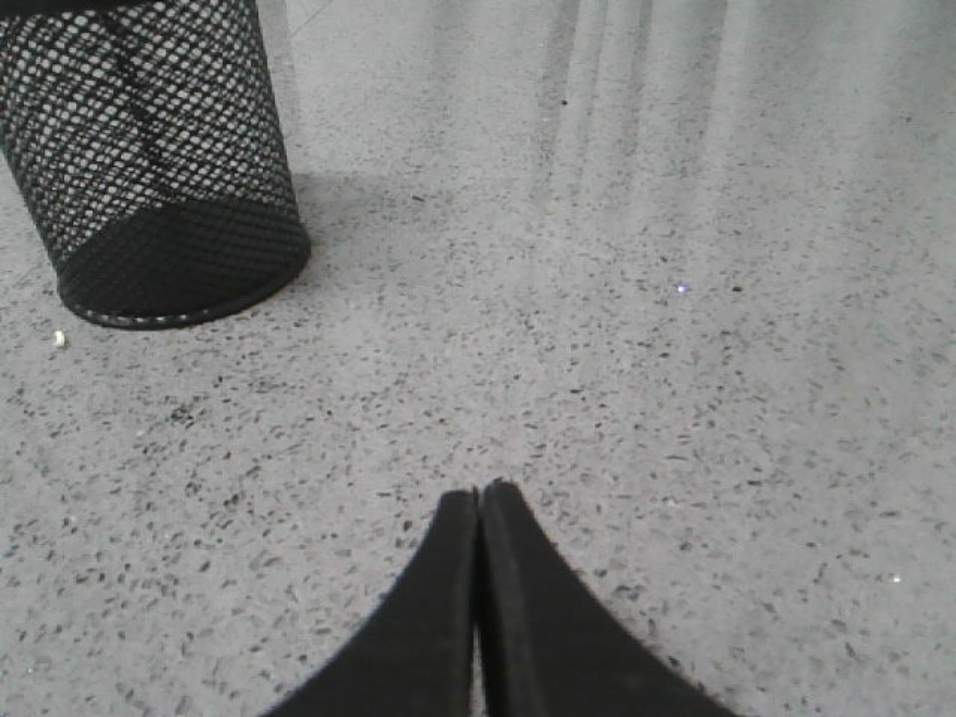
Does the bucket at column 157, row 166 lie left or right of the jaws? left
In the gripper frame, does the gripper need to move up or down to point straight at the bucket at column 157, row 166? up
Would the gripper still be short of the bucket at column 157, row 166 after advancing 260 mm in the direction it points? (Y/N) N
